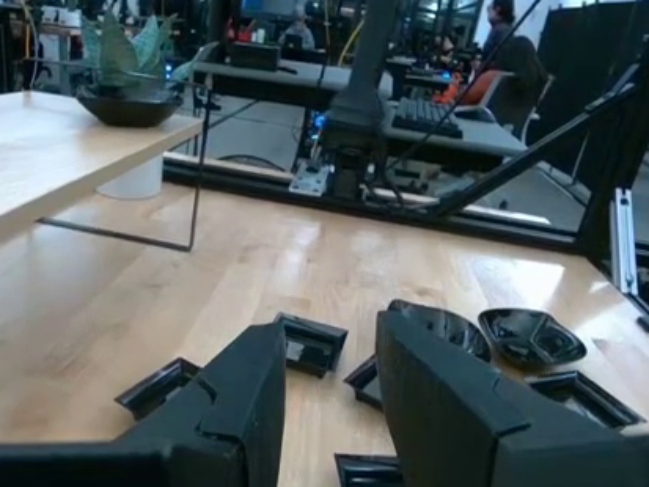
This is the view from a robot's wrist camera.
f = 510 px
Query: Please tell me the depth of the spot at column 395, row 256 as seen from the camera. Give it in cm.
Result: about 64.6 centimeters
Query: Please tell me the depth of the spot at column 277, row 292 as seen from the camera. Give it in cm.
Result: about 51.2 centimeters
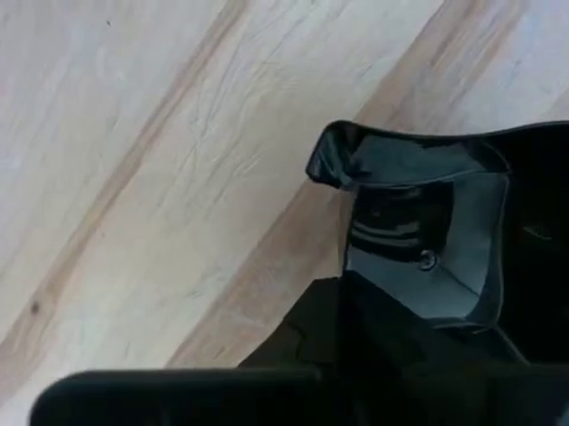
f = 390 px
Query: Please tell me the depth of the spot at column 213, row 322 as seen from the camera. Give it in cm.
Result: about 12.7 centimeters
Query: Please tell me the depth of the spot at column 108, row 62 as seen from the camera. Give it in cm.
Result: about 10.8 centimeters
